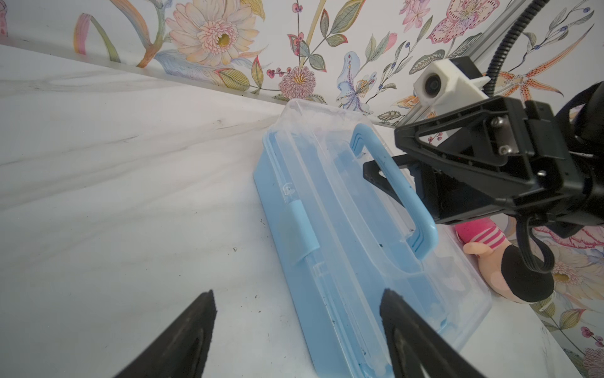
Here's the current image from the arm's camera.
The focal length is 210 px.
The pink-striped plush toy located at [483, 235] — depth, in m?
The pink-striped plush toy located at [483, 235] sits 0.445 metres from the camera.
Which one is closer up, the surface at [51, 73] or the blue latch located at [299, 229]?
Of the surface at [51, 73] and the blue latch located at [299, 229], the shallower in depth is the blue latch located at [299, 229].
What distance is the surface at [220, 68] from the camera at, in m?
The surface at [220, 68] lies at roughly 0.404 metres from the camera.
